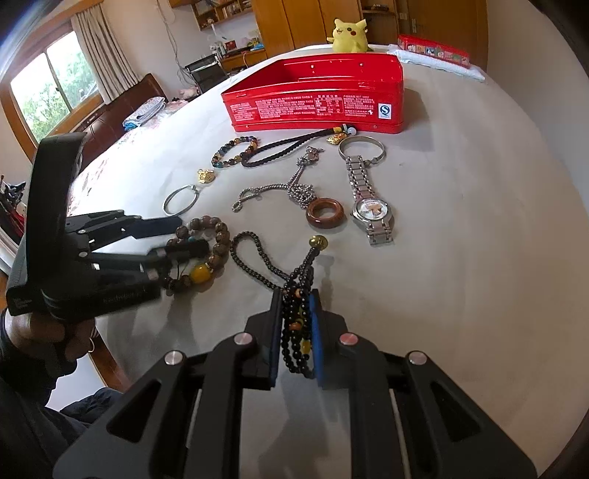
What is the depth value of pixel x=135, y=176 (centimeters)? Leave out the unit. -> 32.4
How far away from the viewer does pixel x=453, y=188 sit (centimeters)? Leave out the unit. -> 16.7
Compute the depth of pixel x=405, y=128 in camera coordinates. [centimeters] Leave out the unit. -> 23.4
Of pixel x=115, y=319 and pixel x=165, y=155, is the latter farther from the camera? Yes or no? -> Yes
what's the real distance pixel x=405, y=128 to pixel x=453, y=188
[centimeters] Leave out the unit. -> 11.5
